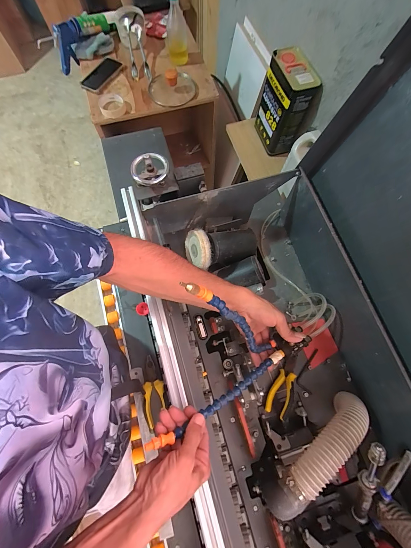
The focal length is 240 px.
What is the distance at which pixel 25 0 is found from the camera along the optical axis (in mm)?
1611

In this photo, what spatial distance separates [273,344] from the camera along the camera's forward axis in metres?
0.492

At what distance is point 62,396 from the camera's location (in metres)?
0.262

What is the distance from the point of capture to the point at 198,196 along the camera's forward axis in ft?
1.634

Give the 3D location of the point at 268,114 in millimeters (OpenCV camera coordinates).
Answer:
(207, -527, 792)

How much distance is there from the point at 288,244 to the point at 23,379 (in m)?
0.626

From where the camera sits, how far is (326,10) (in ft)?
1.962

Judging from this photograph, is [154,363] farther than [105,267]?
Yes

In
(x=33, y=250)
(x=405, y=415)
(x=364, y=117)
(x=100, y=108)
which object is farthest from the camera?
(x=100, y=108)

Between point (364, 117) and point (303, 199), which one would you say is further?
point (303, 199)

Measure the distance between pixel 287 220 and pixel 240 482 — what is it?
627mm

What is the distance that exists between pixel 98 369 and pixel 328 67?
0.875 metres

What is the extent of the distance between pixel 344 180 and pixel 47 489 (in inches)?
24.76

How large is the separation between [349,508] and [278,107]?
101.7cm

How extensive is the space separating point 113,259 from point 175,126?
1.146 metres

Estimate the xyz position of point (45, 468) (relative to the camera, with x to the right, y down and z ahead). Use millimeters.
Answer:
(-159, 194, 239)

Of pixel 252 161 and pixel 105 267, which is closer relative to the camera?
pixel 105 267

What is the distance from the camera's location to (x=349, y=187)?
46.7 cm

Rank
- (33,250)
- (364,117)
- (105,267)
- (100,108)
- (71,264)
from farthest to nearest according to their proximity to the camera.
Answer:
(100,108)
(364,117)
(105,267)
(71,264)
(33,250)

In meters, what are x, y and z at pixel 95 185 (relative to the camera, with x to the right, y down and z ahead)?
(-0.728, -0.584, 1.585)

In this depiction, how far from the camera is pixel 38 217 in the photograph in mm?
223

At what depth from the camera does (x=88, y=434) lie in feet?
1.026

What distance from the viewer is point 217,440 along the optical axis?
1.555 ft
